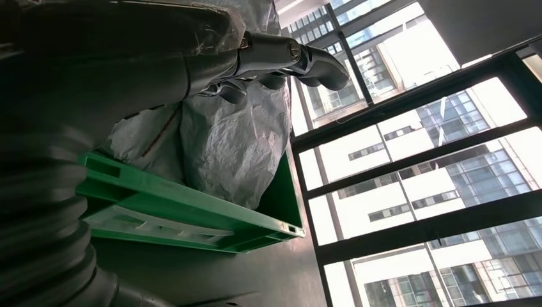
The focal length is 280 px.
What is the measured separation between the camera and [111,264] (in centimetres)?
23.5
